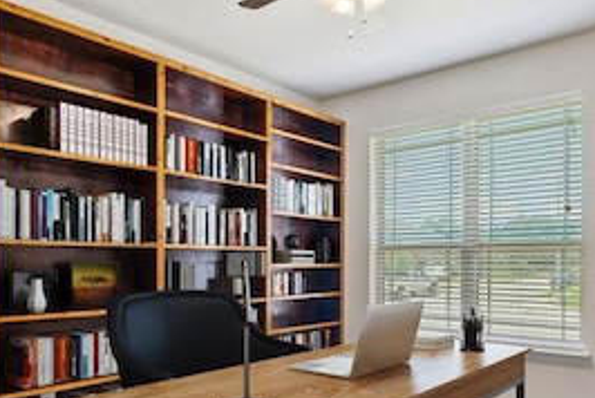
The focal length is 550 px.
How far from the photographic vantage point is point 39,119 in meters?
3.12

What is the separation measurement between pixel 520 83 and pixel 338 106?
5.16 ft

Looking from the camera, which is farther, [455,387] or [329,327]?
[329,327]

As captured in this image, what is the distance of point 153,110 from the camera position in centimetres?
339

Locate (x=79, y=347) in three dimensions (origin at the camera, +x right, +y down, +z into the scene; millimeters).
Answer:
(-1132, 809, 2980)

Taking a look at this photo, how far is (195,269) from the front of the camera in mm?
3738

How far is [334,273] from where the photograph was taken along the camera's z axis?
4.58 m

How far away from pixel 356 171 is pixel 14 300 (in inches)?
104

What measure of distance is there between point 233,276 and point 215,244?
95.4 inches

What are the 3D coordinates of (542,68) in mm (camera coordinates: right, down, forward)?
(1599, -821, 3551)

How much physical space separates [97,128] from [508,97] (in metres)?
2.57

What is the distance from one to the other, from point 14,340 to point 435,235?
2741 millimetres

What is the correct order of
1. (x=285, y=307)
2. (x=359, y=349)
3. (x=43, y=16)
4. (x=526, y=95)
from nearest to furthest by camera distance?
(x=359, y=349) < (x=43, y=16) < (x=526, y=95) < (x=285, y=307)

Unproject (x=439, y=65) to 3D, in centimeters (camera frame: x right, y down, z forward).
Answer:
(104, -92, 401)

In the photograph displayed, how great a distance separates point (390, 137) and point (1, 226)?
2737 mm

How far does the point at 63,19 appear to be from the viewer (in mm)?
3350

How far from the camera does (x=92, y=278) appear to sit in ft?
10.6

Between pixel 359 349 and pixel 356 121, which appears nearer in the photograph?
pixel 359 349

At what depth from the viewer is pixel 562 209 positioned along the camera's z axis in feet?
11.1

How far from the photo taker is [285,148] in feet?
14.8

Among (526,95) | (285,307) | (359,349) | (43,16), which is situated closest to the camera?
(359,349)

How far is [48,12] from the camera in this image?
3286 millimetres

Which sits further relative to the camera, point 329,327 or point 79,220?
point 329,327
